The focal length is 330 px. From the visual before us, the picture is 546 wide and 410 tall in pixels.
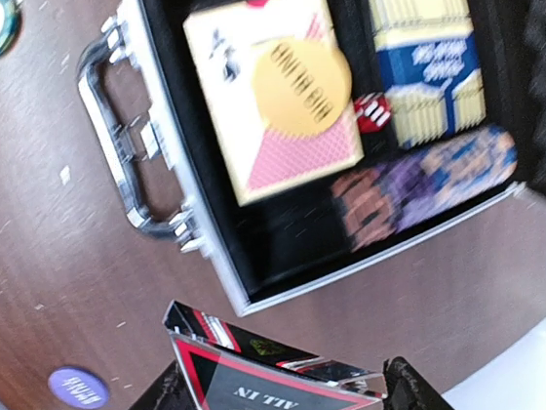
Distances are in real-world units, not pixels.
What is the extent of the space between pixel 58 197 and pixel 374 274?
0.211 metres

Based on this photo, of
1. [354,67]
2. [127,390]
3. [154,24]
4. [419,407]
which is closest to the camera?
[419,407]

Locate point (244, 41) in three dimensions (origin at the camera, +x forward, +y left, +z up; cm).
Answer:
(13.4, 1.3, 7.2)

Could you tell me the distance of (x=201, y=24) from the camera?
0.417ft

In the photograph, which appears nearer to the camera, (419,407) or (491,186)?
(419,407)

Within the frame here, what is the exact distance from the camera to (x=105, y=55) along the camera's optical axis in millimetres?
129

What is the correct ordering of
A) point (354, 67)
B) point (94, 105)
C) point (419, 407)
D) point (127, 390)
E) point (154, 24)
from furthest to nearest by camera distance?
point (127, 390), point (354, 67), point (94, 105), point (154, 24), point (419, 407)

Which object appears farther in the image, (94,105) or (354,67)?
(354,67)

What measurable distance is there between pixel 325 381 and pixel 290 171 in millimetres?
100

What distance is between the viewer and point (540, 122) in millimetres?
163

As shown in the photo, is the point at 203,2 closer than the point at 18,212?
Yes

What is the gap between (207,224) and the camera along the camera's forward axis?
0.149 metres

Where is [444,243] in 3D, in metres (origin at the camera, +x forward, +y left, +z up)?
(0.235, -0.134, -0.031)

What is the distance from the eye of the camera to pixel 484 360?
0.326 meters

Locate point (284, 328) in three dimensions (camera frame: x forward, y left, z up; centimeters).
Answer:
(22.2, -0.7, -8.7)

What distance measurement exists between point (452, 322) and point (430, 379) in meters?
0.081

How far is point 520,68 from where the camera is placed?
0.154m

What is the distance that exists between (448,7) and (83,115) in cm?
21.0

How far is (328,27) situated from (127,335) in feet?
0.712

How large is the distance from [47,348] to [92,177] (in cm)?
13.5

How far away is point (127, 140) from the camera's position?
157 mm

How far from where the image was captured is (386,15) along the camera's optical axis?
0.144m

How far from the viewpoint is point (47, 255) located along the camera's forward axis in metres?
0.166
